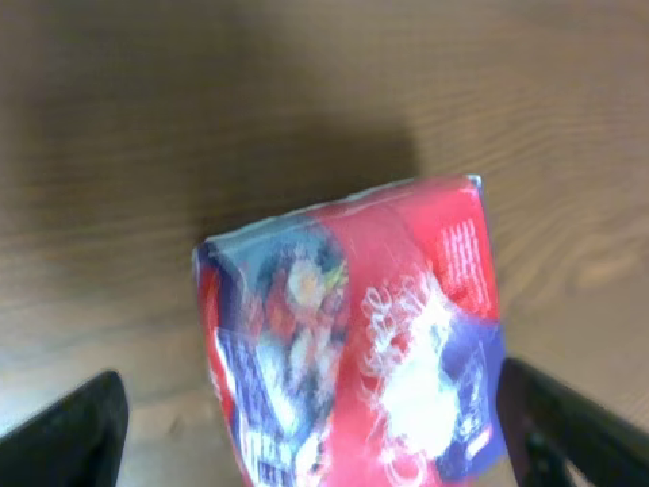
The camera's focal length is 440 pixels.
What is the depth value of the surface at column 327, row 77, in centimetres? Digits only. 21.4
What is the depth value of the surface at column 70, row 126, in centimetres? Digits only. 15.3
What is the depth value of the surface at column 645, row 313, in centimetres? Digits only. 40.0
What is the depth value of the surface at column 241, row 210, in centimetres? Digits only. 18.9
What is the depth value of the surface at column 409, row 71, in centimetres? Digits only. 24.3
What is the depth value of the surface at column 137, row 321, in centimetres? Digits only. 16.6
